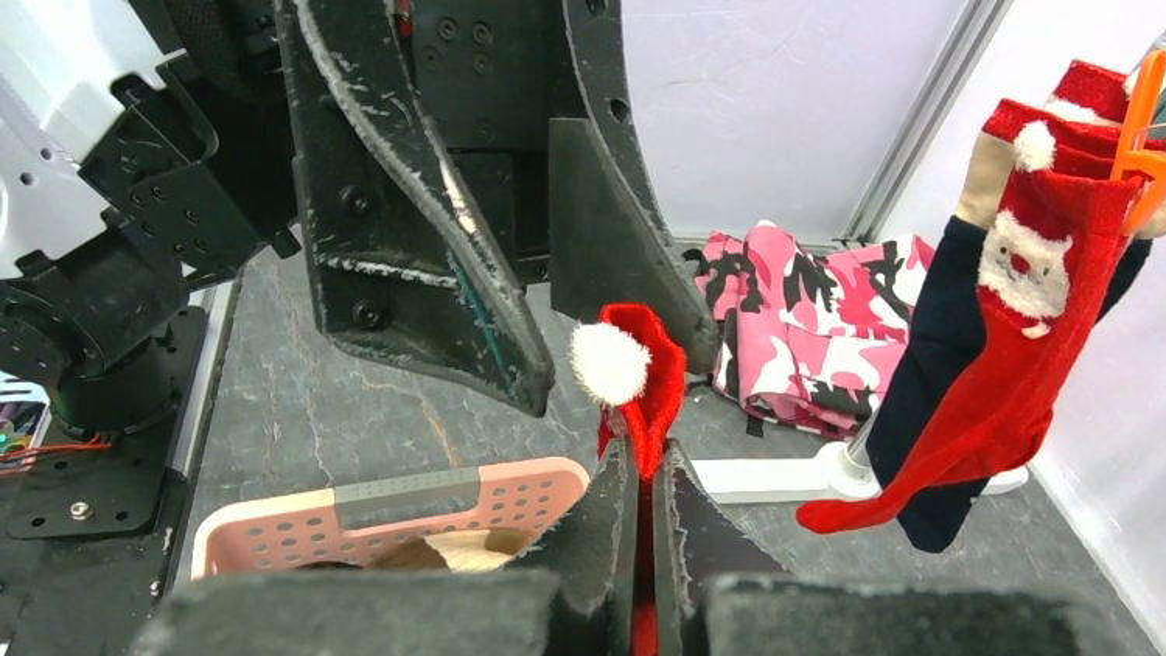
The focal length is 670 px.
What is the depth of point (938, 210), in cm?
80.4
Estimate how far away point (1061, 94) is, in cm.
29.7
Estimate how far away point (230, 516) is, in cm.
34.5
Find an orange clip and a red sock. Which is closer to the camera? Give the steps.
Orange clip: at (1165, 167), depth ≈ 22.2 cm
Red sock: at (1054, 241), depth ≈ 25.5 cm
Comparison: 22.2 < 25.5
Closer to the camera: orange clip
